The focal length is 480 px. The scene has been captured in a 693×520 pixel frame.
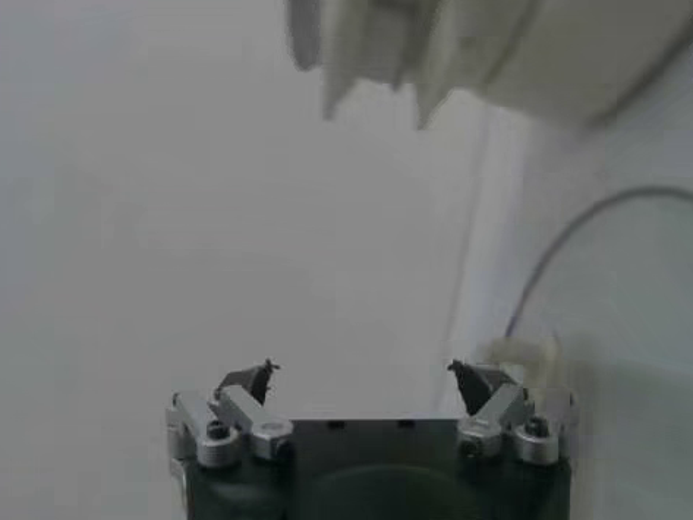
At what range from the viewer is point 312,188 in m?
0.637

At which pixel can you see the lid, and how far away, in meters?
(687,371), 0.216 meters

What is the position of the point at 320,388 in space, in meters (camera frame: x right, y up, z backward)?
(-0.034, -0.163, -0.611)

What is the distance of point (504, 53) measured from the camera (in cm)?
28.8

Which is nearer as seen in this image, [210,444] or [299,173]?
[210,444]

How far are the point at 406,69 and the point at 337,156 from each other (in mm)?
342

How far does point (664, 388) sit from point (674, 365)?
0.012 m

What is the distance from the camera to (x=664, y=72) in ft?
0.915

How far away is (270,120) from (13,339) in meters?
0.425

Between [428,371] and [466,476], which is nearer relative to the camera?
[466,476]

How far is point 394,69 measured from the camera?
0.311 metres

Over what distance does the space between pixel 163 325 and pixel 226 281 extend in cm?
9.6

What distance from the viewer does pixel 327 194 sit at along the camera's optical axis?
0.638 m

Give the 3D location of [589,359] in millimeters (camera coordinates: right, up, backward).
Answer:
(147, -60, -292)

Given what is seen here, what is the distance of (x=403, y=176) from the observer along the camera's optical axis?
2.124ft

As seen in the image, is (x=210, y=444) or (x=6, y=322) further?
(x=6, y=322)

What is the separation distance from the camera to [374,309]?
0.627 meters

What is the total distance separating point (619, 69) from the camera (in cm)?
29.0
